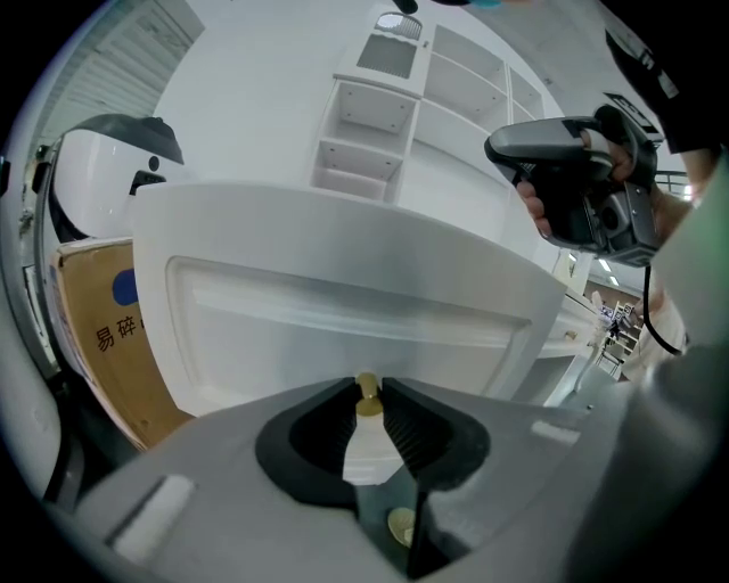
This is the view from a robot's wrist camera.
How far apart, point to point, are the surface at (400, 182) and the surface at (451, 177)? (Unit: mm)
426 millimeters
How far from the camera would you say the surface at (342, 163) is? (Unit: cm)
52.9 centimeters
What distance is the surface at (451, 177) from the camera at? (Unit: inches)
26.3 inches
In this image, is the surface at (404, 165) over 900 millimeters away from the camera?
no
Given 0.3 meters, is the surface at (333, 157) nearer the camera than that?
no
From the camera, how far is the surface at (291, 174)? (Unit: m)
0.589 meters
